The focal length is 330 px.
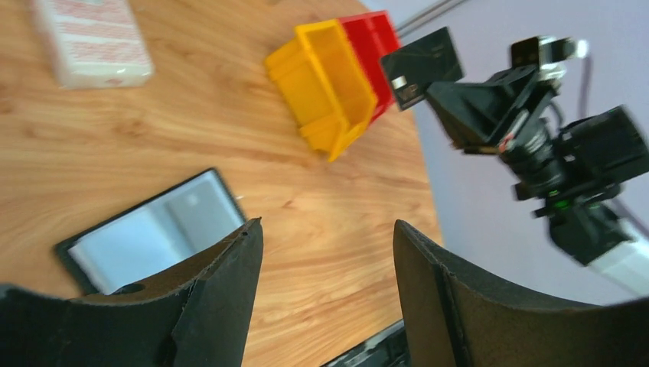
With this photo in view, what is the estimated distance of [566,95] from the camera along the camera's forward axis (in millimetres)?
705

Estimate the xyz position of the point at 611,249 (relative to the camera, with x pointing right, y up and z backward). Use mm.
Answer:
(303, -68, -352)

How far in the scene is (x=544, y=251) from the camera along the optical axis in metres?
0.711

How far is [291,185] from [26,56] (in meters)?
0.281

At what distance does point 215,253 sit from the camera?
101mm

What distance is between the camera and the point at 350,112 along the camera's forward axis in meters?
0.548

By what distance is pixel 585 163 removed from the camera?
0.342 meters

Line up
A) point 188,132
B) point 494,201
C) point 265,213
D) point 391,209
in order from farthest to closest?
point 494,201 → point 391,209 → point 265,213 → point 188,132

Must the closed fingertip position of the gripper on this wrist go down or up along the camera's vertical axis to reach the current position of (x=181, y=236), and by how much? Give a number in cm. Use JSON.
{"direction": "down", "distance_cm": 2.8}

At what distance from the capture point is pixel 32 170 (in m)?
0.236

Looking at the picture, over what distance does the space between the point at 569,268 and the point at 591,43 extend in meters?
0.473

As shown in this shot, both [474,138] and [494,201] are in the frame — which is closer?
[474,138]

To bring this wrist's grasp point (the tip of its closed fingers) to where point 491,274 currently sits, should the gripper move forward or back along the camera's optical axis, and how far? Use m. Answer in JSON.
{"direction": "back", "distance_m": 0.060}

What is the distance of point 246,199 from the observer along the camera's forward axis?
379 mm

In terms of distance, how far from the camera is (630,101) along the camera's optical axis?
64.0 cm

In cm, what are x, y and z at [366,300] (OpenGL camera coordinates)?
(5.6, -17.4, -50.8)

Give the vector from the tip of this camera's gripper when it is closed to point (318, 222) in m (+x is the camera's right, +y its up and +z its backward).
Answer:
(-0.015, -0.033, -0.318)

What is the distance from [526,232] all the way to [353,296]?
18.90 inches

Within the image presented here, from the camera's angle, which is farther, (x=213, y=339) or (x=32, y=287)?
(x=32, y=287)

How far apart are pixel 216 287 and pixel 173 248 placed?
0.761 ft

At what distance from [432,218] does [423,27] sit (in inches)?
21.25

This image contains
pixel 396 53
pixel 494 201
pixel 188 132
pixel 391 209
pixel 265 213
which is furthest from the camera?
pixel 494 201

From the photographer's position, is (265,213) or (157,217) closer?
(157,217)

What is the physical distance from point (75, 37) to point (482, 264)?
2.731ft

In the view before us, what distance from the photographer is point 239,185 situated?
37.6 centimetres

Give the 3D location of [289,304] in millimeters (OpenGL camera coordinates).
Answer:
(-48, -139, -389)

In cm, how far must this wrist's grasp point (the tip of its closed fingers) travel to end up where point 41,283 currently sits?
21.7
